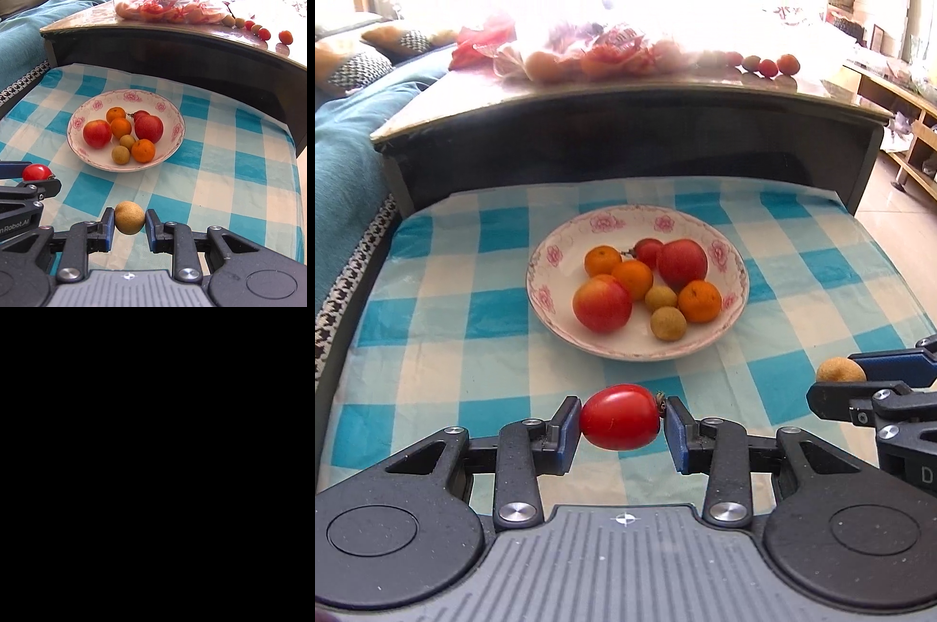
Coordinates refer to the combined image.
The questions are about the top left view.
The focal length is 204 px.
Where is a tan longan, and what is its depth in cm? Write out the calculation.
Location: (129, 217)
Endpoints: (130, 201), (130, 235)
Size in pixels = 235 - 201 = 34 px
True size ≈ 2.4 cm
Depth = focal length × true size / size in pixels = 204 × 2.4 / 34 = 14.4 cm
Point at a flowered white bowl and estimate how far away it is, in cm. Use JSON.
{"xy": [170, 118], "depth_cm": 33.1}
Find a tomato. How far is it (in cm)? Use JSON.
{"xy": [36, 172], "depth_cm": 19.0}
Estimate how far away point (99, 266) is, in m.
0.222
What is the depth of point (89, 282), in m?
0.053
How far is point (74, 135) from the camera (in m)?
0.315
